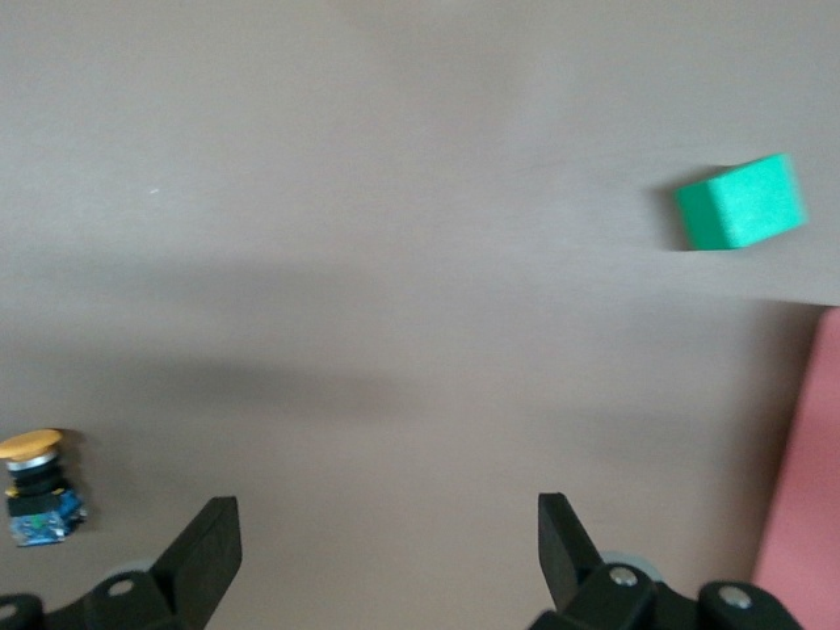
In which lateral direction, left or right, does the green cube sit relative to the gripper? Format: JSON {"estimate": "right"}
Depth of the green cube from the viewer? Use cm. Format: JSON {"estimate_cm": 32.5}
